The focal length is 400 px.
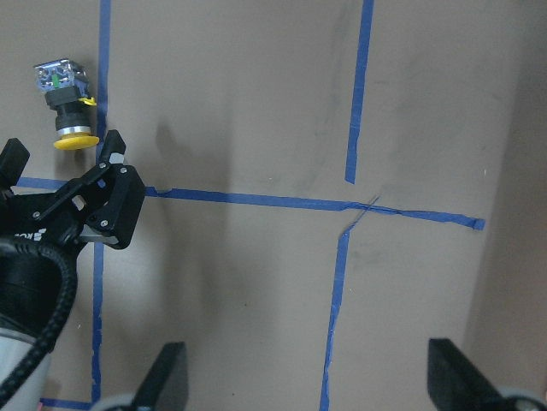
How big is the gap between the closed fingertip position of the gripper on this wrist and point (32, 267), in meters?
0.177

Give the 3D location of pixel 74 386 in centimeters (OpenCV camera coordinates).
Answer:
(-21.4, 19.2, 42.3)

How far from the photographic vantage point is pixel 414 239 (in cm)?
39.2

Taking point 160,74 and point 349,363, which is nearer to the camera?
point 160,74

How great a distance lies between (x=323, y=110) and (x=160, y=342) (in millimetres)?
288

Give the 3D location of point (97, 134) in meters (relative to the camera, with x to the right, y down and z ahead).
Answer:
(-0.171, -0.070, 0.385)

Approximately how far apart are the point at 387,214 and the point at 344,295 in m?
0.092

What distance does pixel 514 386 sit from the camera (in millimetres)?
411

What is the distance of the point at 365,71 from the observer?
370 millimetres

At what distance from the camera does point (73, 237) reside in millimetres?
263

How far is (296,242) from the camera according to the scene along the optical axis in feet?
1.295

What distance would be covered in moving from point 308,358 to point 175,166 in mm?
238

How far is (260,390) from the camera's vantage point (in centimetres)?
41.8

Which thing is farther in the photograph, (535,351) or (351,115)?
(535,351)

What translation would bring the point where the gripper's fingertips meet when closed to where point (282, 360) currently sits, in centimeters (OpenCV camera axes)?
(-0.4, 10.1, 25.2)

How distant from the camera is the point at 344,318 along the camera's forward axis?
0.405m

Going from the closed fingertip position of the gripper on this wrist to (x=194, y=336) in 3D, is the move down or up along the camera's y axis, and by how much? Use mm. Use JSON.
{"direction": "down", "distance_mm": 77}

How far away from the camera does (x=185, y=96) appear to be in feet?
1.237

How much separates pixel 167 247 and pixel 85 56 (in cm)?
19.8

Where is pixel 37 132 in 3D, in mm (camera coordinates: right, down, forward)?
(-232, -73, 386)

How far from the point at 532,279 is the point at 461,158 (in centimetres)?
14.3

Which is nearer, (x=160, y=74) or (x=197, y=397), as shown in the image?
(x=160, y=74)

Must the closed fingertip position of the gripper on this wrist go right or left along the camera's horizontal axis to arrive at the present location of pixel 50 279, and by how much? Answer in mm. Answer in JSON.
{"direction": "left", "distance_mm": 151}

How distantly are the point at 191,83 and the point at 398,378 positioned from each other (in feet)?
1.191

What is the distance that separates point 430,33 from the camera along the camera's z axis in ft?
1.195
